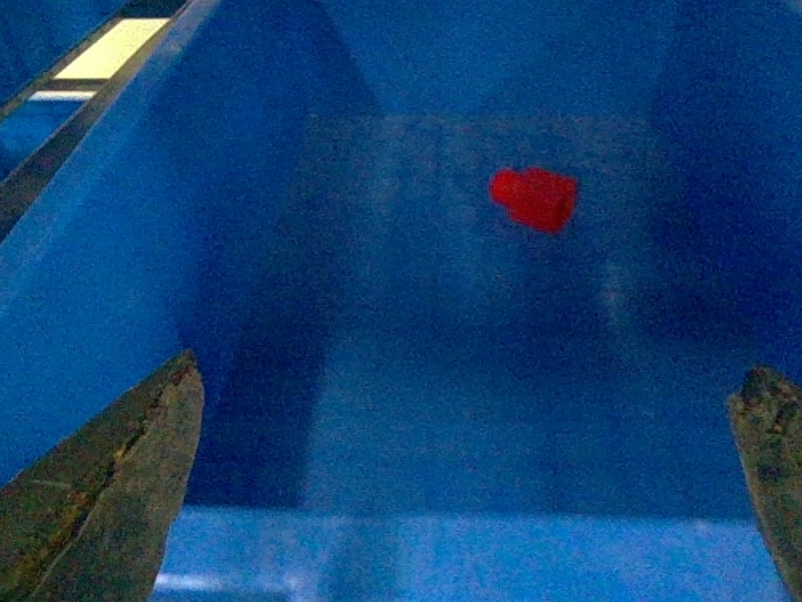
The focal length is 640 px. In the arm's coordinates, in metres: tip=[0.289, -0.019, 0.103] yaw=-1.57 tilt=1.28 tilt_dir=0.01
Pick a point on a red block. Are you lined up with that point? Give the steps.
Red block: pixel (534, 198)
Where the gripper would land if lowered straight down: (462, 502)
Offset right in the image ≈ 0.066 m
Offset up in the image ≈ 0.277 m
Image right, in the arm's axes = (cos(yaw), sin(yaw)) = (cos(-1.57), sin(-1.57)) = (0.001, -1.000)
Image up, in the arm's axes = (-sin(yaw), cos(yaw)) = (1.000, 0.001)
Move = offset right * image right + offset up * image up = 0.066 * (0.001, -1.000) + 0.277 * (1.000, 0.001) = (0.277, -0.066) m
Goal = tip + move = (0.289, -0.019) + (0.277, -0.066) = (0.566, -0.085) m
Length of the move = sqrt(0.277^2 + (-0.066)^2) = 0.285 m
Lined up (within 0.02 m)? 0.285 >= 0.02, so no
